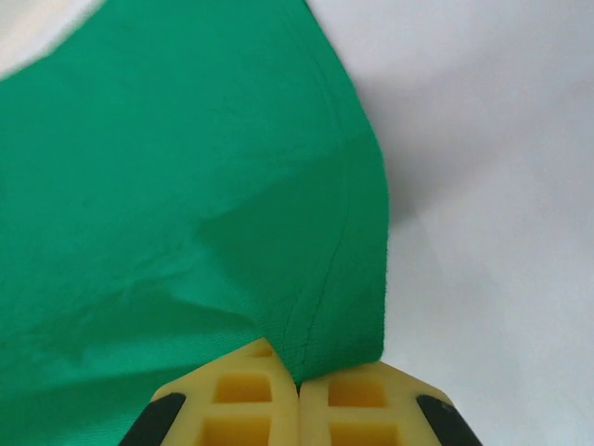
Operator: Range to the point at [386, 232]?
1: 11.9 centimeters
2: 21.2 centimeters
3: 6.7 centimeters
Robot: 2
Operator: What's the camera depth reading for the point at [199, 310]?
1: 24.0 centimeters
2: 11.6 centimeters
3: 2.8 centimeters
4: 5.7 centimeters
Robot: 1
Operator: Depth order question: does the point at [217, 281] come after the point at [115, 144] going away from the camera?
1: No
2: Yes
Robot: 1
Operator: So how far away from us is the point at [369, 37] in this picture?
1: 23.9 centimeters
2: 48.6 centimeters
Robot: 1
